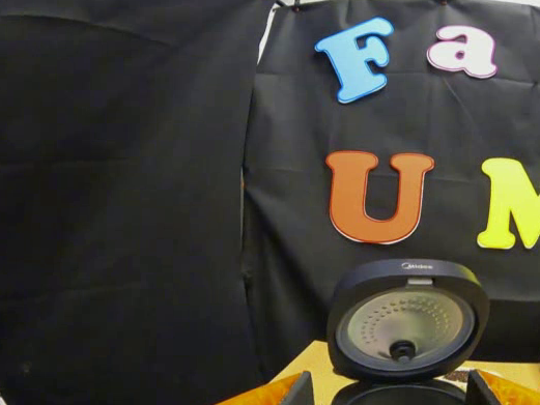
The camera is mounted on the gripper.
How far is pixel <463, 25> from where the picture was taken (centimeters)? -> Around 79.2 centimeters
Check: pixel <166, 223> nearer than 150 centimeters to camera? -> Yes
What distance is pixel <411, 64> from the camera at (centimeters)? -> Around 87.2 centimeters
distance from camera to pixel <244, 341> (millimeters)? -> Around 1037 millimeters
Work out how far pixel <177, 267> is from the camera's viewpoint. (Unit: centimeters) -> Around 89.4 centimeters
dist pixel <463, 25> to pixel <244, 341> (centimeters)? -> Around 138.0 centimeters
